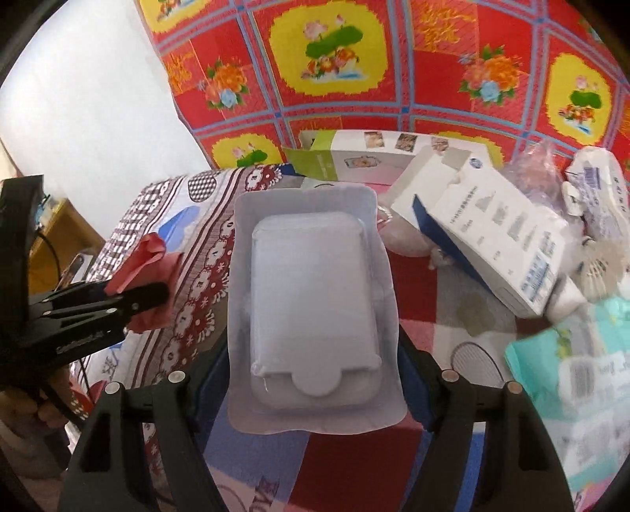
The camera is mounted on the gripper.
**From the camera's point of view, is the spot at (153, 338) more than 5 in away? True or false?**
True.

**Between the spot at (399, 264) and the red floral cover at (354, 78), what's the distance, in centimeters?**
18.7 cm.

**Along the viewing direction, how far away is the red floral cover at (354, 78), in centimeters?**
18.8 cm.

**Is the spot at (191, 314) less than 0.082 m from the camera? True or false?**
False.

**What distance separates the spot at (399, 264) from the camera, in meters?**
0.192 m.

